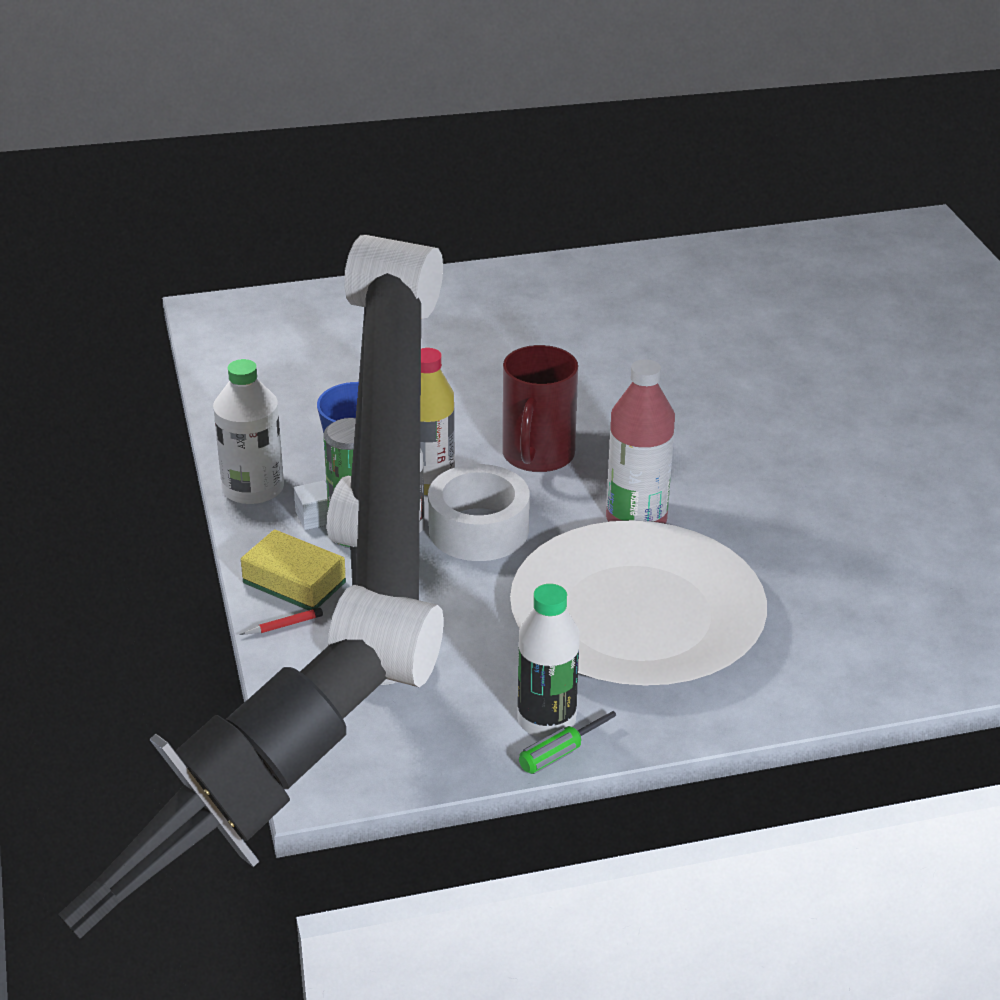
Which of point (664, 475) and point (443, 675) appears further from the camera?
point (664, 475)

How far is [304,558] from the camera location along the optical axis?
185.8 cm

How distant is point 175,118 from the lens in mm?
4620

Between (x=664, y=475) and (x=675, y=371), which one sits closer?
(x=664, y=475)

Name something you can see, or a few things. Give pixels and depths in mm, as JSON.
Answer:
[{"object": "cube", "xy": [311, 504], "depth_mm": 1933}, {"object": "pen", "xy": [285, 621], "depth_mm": 1820}]

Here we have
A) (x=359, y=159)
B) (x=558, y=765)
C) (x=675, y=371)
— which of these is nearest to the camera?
(x=558, y=765)

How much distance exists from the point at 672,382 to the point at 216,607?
1253 mm

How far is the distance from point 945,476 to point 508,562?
0.508 metres

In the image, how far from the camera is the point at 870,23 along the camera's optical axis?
4.858 m

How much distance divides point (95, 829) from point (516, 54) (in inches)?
103.07

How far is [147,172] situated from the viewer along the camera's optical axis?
4.492 metres

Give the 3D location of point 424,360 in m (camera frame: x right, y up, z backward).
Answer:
(-0.079, 0.145, -1.919)

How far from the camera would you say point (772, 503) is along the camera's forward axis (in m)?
1.994

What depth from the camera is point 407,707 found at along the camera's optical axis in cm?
173.3

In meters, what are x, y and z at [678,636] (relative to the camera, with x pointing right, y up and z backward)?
(0.175, -0.134, -1.811)

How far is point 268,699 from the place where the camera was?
1.310 m

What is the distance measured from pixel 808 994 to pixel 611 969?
0.186 m

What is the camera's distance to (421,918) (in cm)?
129.9
